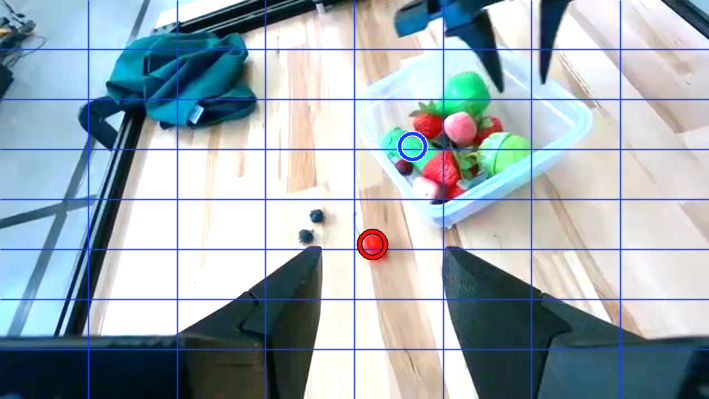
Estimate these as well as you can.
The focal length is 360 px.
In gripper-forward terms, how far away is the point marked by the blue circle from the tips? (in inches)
9.9 inches.
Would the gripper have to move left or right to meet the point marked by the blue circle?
Right.
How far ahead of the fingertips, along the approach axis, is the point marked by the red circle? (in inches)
8.0 inches.
